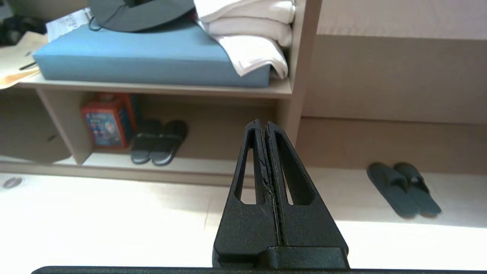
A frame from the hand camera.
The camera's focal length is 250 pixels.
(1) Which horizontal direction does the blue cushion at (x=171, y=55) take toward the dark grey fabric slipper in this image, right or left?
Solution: right
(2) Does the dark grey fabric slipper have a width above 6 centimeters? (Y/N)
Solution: Y
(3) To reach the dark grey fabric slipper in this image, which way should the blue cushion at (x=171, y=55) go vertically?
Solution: down
